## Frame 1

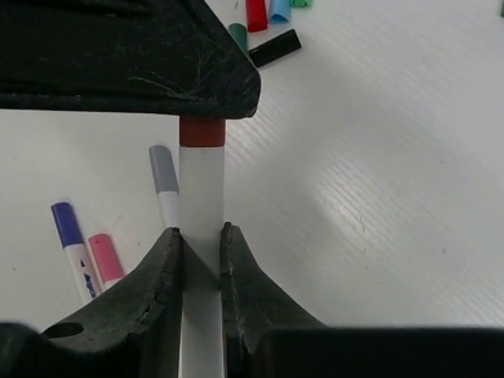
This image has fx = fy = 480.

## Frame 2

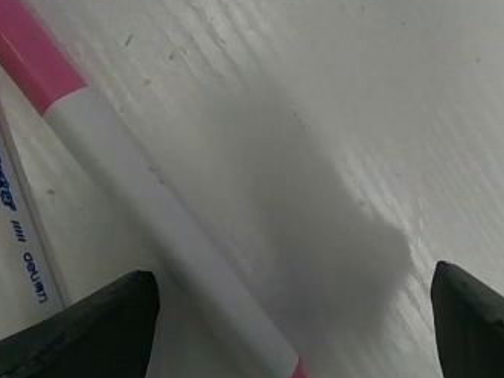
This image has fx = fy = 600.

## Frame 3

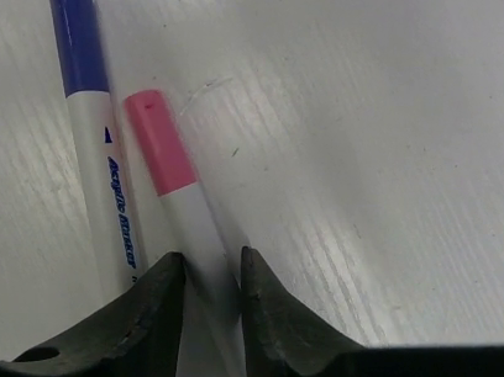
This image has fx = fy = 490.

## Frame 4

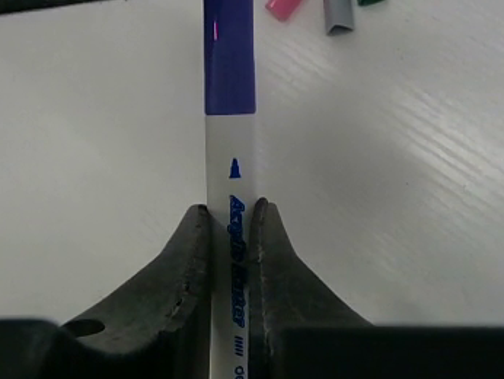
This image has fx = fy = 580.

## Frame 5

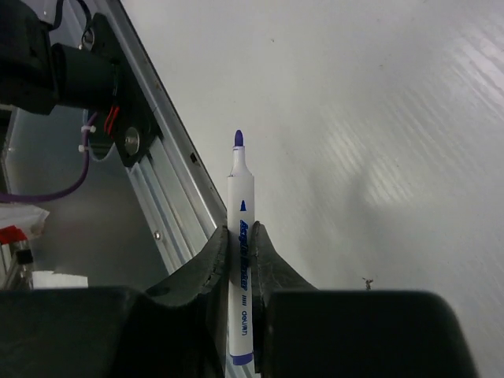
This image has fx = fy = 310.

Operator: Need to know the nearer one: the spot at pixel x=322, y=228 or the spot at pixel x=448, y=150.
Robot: spot at pixel x=448, y=150
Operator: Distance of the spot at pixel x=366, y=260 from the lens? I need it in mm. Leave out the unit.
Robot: 182
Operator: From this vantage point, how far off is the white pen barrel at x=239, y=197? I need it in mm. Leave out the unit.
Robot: 140
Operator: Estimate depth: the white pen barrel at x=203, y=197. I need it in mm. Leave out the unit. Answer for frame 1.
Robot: 135
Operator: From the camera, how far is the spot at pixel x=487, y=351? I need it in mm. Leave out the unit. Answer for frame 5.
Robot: 144
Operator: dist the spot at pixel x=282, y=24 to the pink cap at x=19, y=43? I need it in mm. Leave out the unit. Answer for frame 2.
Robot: 60
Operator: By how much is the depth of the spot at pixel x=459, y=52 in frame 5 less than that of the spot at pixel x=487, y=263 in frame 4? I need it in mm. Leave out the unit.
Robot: 76
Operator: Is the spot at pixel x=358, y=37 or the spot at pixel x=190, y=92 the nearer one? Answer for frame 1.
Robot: spot at pixel x=190, y=92
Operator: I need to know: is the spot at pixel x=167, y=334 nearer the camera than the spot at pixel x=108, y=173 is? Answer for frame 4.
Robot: yes
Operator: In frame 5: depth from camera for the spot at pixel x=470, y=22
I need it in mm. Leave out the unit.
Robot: 143
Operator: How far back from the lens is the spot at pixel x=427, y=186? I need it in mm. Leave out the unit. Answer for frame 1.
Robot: 252
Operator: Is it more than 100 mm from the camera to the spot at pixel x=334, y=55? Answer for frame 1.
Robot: yes
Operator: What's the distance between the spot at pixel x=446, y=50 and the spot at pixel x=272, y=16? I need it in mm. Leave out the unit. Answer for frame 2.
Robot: 46
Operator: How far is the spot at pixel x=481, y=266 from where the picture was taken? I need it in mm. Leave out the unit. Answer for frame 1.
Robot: 238
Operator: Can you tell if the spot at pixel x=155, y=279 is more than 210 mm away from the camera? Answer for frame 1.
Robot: no
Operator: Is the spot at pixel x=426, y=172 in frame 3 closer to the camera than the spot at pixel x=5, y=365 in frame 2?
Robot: no
